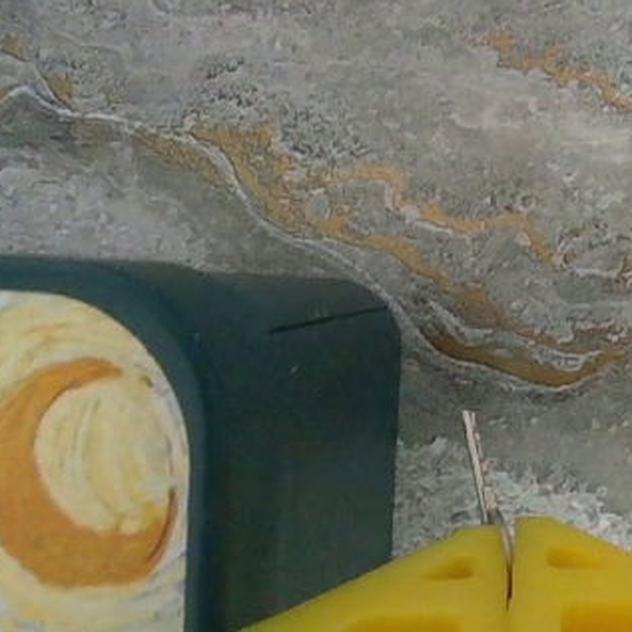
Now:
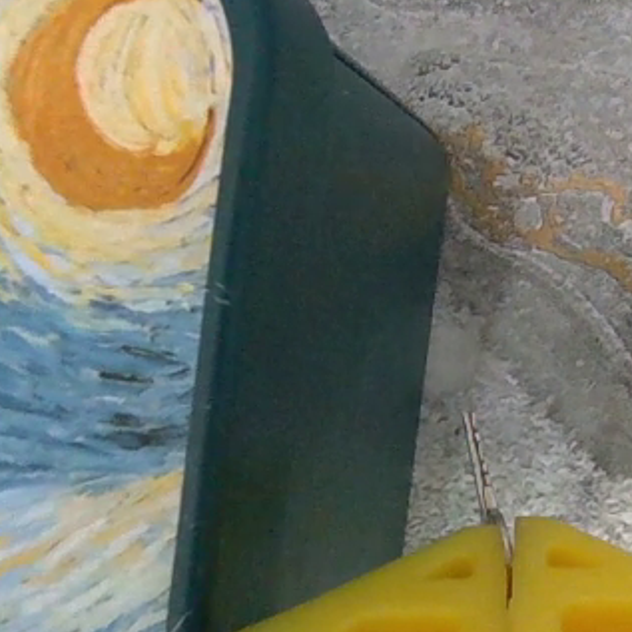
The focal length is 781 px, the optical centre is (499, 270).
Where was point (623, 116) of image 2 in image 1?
[398, 107]
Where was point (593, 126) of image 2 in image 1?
[371, 118]
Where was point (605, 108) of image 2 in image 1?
[381, 100]
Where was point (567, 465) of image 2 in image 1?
hidden
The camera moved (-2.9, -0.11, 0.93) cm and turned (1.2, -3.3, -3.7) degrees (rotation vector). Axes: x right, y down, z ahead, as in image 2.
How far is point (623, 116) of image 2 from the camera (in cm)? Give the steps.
Match in image 1: (398, 107)
Lens distortion: small
With the camera's turn undone = (398, 107) rotated by (-1.2, 3.3, 3.7) degrees = (454, 120)
Disparity in x = 454 - 623 = -169 px
Pixels from centre = 454 - 499 = -45 px
Depth = (focal length · move right - pixels from centre · move ahead) / disparity = (781 · (-2.9) - (-45) · 0.93) / (-169) = (-2264.9 - (-41.85)) / (-169) = -2223.05 / (-169) = 13.2 cm
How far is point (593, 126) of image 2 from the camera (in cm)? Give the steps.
Match in image 1: (371, 118)
Lens distortion: small
With the camera's turn undone = (371, 118) rotated by (-1.2, 3.3, 3.7) degrees = (427, 130)
Disparity in x = 427 - 593 = -166 px
Pixels from centre = 427 - 499 = -72 px
Depth = (focal length · move right - pixels from centre · move ahead) / disparity = (781 · (-2.9) - (-72) · 0.93) / (-166) = (-2264.9 - (-66.96)) / (-166) = -2197.94 / (-166) = 13.2 cm
